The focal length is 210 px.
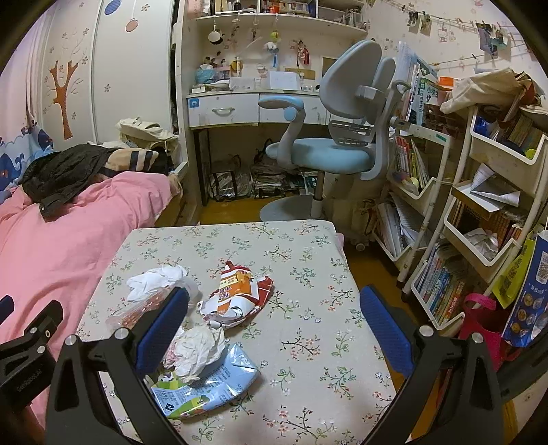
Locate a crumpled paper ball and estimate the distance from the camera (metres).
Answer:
[199,346], 0.191 metres

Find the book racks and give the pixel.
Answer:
(480,205)

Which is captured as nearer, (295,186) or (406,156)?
(406,156)

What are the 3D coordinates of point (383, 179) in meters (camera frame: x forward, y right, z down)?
(0.899, 0.529, -0.244)

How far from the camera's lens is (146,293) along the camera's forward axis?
31.2 centimetres

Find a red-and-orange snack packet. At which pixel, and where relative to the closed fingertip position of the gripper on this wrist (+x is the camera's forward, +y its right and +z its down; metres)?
[236, 294], offset (0.176, -0.057, 0.061)

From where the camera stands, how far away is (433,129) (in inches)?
23.20

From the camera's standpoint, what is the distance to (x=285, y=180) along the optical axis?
1580mm

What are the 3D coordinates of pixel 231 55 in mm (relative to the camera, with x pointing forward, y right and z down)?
(1186, -326, -1347)

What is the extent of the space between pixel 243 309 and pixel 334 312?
0.463 ft

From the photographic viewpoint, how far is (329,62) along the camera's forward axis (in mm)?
1290

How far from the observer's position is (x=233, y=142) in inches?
62.72

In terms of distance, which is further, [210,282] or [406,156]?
[406,156]

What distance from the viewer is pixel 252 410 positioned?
0.587 feet

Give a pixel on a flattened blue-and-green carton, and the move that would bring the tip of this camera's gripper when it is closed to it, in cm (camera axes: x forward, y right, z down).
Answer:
[206, 387], offset (4.5, -7.5, 13.6)

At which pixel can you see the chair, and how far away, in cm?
(336, 137), 62.8 cm

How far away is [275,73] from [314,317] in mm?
1673

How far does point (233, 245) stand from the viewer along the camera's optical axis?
44.0cm

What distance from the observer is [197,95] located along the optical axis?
3.136 ft

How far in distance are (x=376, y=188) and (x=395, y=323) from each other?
1016 millimetres

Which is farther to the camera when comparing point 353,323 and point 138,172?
point 138,172

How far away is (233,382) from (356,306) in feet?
0.718
